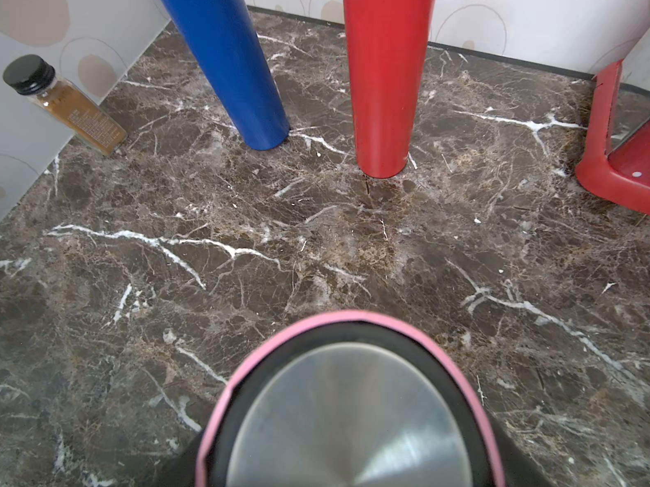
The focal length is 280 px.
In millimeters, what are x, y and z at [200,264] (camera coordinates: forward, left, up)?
(332, 141, -22)

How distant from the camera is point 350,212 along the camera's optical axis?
325 mm

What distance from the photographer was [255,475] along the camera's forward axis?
0.204 feet

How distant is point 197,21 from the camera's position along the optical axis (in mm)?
238

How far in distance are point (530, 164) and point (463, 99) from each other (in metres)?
0.12

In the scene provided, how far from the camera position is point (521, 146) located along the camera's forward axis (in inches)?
12.53

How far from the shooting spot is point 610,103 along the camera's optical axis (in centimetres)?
27.3

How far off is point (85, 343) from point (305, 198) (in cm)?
27.7

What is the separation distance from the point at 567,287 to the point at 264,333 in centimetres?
31.1

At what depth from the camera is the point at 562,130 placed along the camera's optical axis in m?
0.32

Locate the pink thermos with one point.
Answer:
(343, 420)

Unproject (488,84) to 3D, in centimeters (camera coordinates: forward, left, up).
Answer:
(35.8, -22.5, 20.3)

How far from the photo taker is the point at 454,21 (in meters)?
0.40

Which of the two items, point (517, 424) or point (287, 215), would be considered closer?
point (517, 424)

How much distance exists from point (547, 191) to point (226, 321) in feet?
1.25

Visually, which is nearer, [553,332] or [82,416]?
[553,332]

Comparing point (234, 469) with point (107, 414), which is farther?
point (107, 414)

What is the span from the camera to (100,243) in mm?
364
